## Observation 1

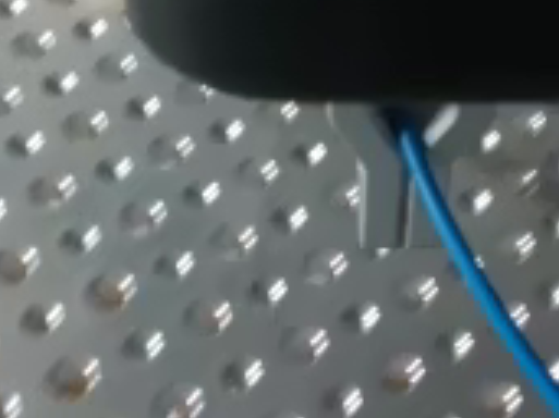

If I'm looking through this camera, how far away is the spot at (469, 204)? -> 22.8 cm
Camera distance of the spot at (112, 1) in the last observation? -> 25.1 cm
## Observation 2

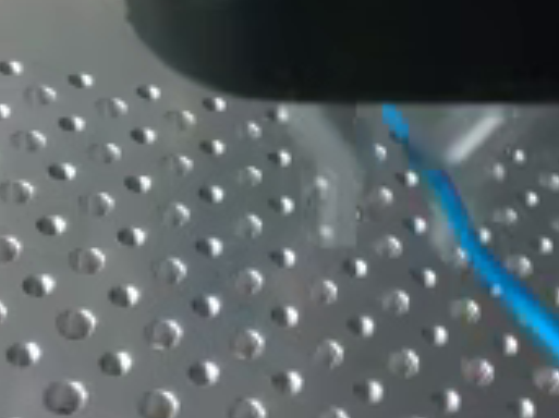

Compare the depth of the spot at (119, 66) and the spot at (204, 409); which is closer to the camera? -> the spot at (204, 409)
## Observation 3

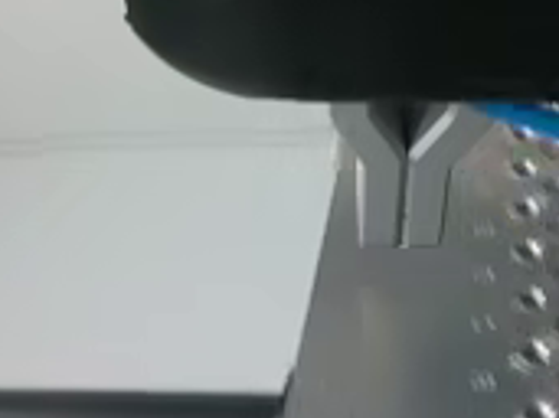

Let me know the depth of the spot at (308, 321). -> 27.7 cm
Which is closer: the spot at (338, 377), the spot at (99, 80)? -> the spot at (338, 377)
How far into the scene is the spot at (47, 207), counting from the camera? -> 151.0 cm
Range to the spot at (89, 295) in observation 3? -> 133.5 cm
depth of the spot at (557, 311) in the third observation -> 26.4 cm
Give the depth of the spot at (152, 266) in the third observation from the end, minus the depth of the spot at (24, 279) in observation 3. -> -117.9 cm
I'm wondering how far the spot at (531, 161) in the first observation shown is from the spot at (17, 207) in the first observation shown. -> 12.0 cm
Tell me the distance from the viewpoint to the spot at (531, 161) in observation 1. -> 23.9 cm
